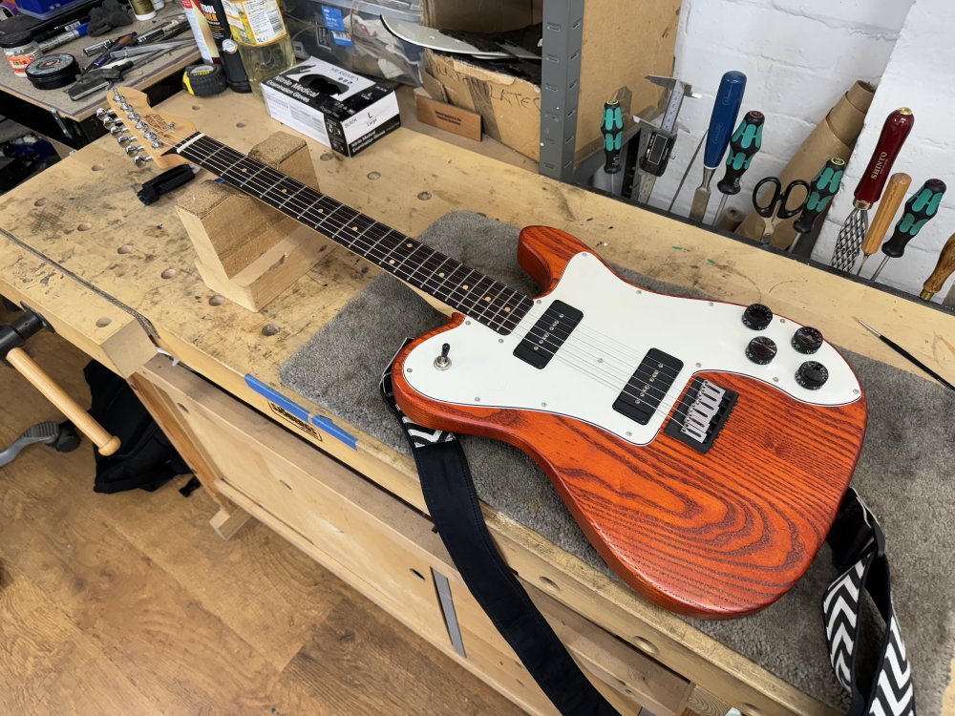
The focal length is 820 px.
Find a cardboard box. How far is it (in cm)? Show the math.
Pixel: (332, 105)
Edges: (262, 87), (400, 122)
Apparent span = √((400 − 262)² + (122 − 87)²) = 142 px
True span ≈ 21.0 cm
Distance from the camera = focal length × true span ÷ apparent span = 820 × 21.0 ÷ 142 = 121.3 cm
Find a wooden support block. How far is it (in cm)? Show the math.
Pixel: (253, 231)
Edges: (228, 298), (286, 134)
Apparent span = √((286 − 228)² + (298 − 134)²) = 174 px
True span ≈ 20.8 cm
Distance from the camera = focal length × true span ÷ apparent span = 820 × 20.8 ÷ 174 = 98.0 cm
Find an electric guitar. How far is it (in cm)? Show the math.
Pixel: (605, 392)
Edges: (113, 106), (829, 524)
Apparent span = √((829 − 113)² + (524 − 106)²) = 829 px
True span ≈ 82.2 cm
Distance from the camera = focal length × true span ÷ apparent span = 820 × 82.2 ÷ 829 = 81.3 cm
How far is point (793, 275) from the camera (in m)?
0.992
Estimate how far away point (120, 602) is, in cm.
145.8
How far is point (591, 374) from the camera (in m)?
0.833
